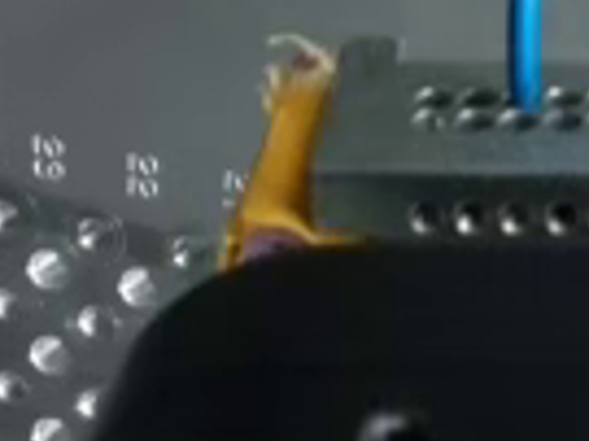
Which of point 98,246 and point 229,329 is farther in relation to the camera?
point 98,246

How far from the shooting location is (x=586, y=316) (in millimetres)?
76

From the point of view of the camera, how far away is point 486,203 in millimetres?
111

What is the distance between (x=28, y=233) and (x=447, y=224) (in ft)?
0.602

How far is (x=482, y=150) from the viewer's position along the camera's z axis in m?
0.112

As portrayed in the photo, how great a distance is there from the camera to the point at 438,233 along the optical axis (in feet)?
0.374

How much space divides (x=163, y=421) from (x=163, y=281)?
8.06 inches

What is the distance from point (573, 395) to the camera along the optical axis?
7.0 cm

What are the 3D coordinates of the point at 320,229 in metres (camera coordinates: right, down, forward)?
(0.002, 0.001, 0.115)

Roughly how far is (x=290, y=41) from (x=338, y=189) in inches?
5.41

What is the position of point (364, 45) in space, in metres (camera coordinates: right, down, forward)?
(0.007, -0.017, 0.128)

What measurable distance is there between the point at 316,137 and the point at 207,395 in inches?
1.81

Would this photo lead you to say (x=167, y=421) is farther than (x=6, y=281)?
No

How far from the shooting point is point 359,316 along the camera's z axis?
78 millimetres

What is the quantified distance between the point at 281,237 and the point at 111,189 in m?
0.162

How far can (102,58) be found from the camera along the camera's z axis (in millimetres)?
263

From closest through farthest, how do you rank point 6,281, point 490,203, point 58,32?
1. point 490,203
2. point 58,32
3. point 6,281

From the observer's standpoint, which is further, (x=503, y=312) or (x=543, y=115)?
(x=543, y=115)

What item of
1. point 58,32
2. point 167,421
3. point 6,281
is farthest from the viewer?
point 6,281

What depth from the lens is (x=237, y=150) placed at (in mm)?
260

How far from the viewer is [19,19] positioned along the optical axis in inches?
10.49

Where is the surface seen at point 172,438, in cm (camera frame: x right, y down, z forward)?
(-0.6, 1.2, 7.2)
